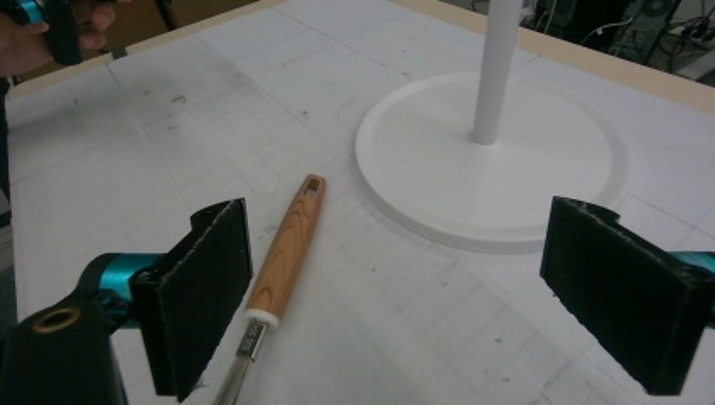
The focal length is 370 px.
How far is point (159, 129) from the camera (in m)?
0.370
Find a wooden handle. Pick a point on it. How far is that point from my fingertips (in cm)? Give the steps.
Where the fingertips would meet: at (386, 223), depth ≈ 11.2 cm
Wooden handle: at (277, 279), depth ≈ 21.3 cm
Forward = object depth − fingertip depth = 21.3 − 11.2 = 10.1 cm
Right of the fingertips ≈ -5.5 cm
Down from the fingertips ≈ 3.8 cm
Total distance = √(forward² + right² + down²) = √(10.1² + (-5.5)² + 3.8²) = 12.1 cm
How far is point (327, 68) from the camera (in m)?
0.420
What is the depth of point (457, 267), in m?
0.223
